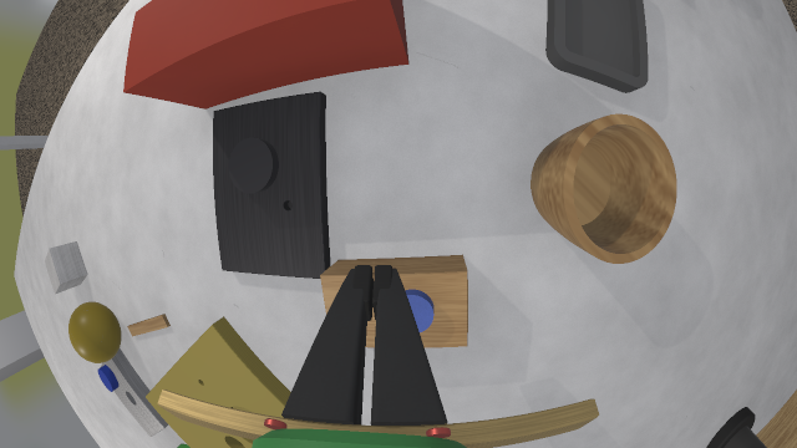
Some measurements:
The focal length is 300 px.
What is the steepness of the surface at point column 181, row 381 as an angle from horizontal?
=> Around 0 degrees.
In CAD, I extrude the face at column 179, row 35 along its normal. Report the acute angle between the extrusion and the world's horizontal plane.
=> Around 90 degrees.
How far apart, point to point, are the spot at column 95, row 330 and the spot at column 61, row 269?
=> Around 4 inches.
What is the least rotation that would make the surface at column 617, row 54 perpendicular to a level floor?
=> Around 90 degrees.
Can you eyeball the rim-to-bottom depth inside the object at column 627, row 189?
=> Around 2 inches.
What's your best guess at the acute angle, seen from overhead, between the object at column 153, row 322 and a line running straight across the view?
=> Around 21 degrees.
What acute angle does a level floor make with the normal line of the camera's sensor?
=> Around 78 degrees.
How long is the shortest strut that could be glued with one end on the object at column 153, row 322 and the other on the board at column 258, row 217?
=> Around 4 inches.
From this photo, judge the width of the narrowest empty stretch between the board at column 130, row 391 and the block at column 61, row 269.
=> Around 4 inches.
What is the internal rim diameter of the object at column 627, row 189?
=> Around 2 inches.
